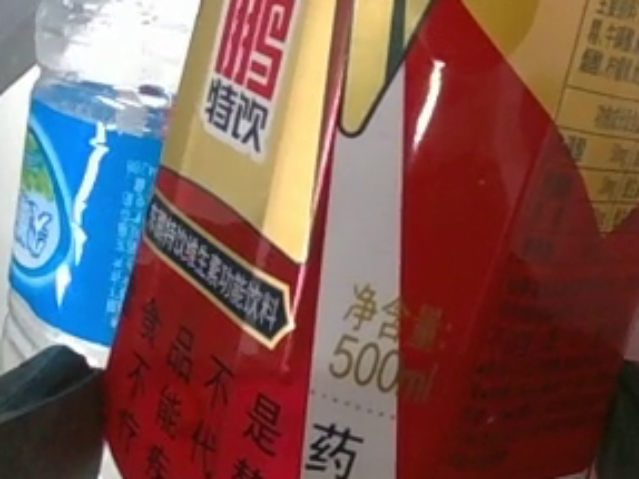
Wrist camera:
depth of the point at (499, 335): 11 cm
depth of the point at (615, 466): 13 cm
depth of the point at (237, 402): 12 cm
